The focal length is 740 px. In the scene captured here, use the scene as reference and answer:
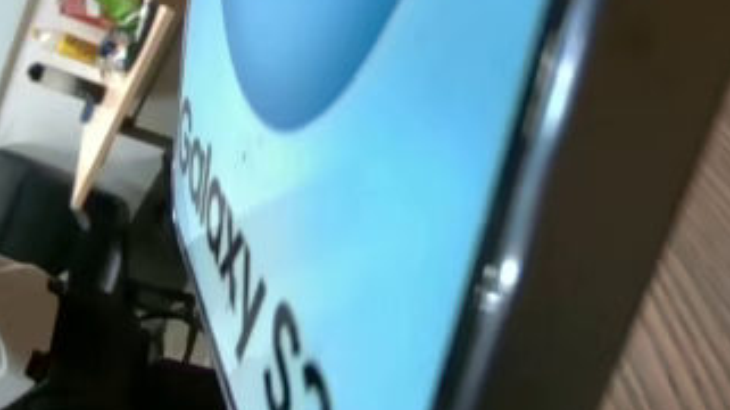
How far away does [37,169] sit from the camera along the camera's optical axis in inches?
100.08

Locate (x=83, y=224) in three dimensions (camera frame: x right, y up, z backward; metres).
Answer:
(-0.997, -0.069, -2.524)

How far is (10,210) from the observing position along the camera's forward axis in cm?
257.3

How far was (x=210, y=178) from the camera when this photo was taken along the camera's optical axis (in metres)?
0.068

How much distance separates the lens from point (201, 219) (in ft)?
0.233

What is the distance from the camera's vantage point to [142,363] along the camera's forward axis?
15.41 inches

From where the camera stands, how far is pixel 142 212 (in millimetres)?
2553

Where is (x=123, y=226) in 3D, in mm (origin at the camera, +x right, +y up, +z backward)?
(-855, -77, -2547)

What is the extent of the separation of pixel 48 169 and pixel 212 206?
9.001ft

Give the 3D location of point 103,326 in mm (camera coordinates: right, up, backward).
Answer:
(-138, -64, -378)

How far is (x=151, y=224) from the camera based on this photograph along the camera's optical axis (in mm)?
2552

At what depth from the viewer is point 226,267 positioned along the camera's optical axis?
6.1 cm

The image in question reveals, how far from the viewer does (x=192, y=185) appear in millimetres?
76
